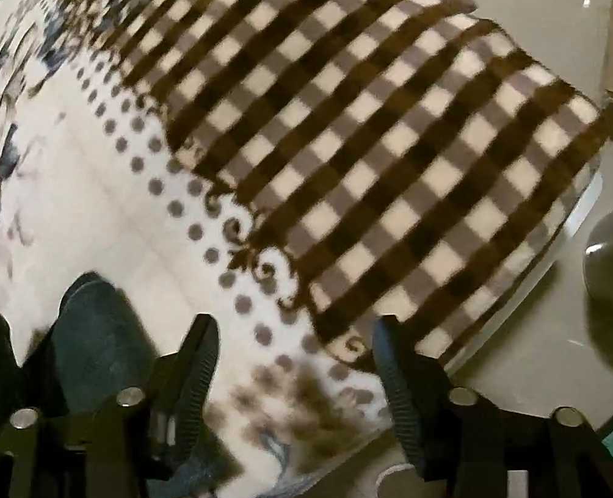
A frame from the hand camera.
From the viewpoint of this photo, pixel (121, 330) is 26 cm away.
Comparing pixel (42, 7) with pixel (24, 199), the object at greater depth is pixel (42, 7).
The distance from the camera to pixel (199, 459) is 24 cm.
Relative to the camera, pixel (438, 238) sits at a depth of 22 cm.
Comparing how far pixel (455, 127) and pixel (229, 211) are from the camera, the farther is pixel (229, 211).
